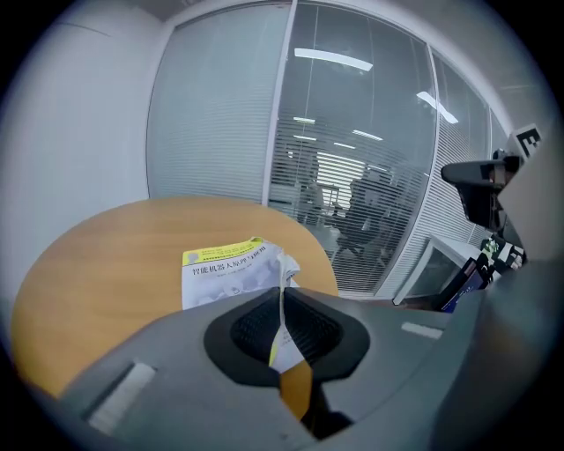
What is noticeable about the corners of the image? They are darkened by a black vignette
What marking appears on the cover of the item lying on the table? The cover has a yellow band along its top and a line of Chinese characters below it.
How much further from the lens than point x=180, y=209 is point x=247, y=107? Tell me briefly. Just about 12.2 centimetres.
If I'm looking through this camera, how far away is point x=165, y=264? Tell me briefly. Somewhere near 21.0 centimetres.
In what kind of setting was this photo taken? An indoor office space
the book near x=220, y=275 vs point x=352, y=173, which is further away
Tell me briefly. It's point x=352, y=173.
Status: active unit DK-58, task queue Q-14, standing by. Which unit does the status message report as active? DK-58
